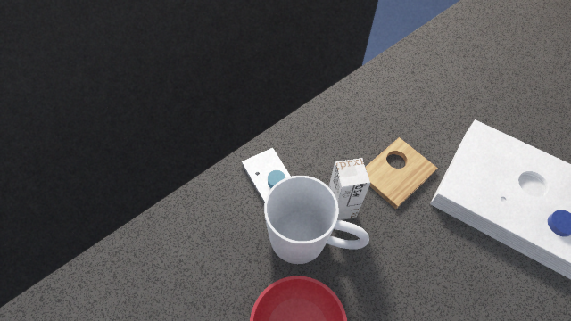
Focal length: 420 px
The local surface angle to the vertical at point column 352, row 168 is 90 degrees.
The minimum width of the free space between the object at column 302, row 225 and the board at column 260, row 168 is 23 millimeters.
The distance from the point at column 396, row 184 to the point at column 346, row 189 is 120 millimeters.
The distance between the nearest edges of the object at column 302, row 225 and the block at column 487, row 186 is 115 millimeters.
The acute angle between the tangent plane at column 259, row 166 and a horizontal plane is 0 degrees.
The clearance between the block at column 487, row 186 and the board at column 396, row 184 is 13 millimeters.
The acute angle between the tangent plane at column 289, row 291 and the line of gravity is 38 degrees.
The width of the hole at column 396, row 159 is 28 millimeters.
